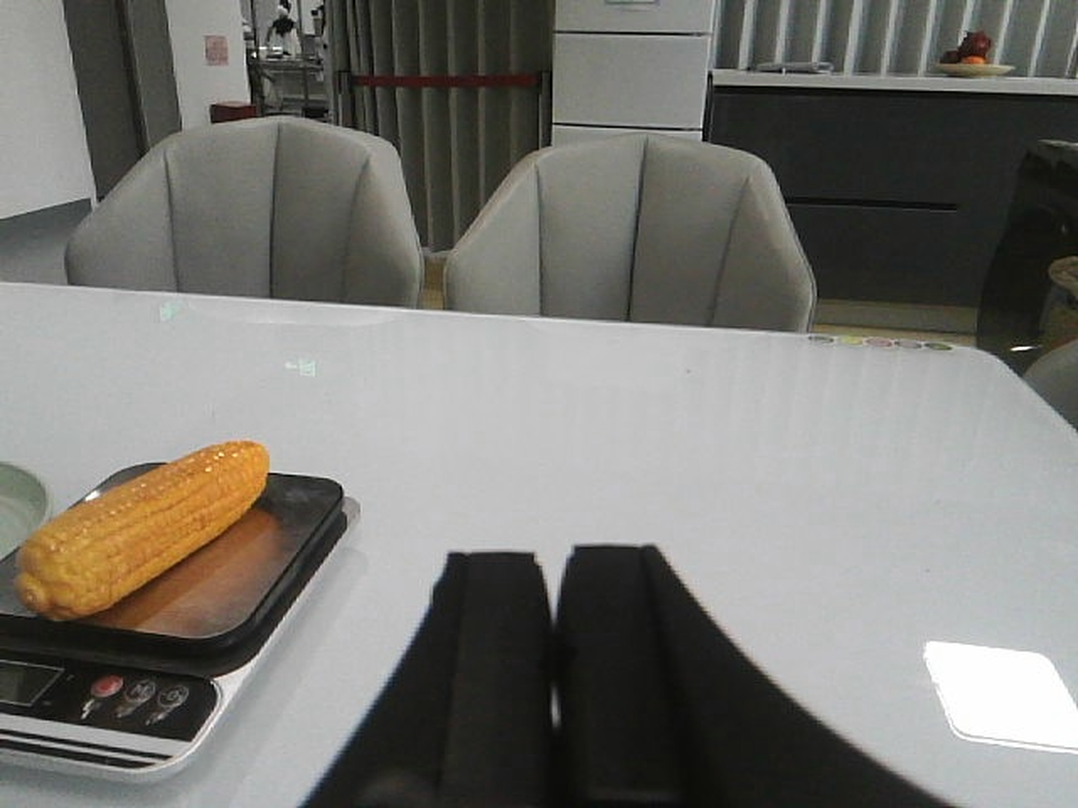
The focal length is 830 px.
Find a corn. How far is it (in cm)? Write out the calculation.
Location: (118, 539)
Endpoints: (119, 486), (170, 566)
Apparent size = sqrt((170 - 119)**2 + (566 - 486)**2) = 95 px
Actual size ~ 4.3 cm
Distance from the camera = focal length * actual size / apparent size = 830 * 4.3 / 95 = 37.6 cm
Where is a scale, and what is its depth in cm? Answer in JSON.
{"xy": [113, 694], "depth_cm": 33.9}
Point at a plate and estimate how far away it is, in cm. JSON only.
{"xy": [24, 497], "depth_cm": 49.6}
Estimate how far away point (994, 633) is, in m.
0.433
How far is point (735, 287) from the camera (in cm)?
111.2
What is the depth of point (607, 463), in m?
0.595
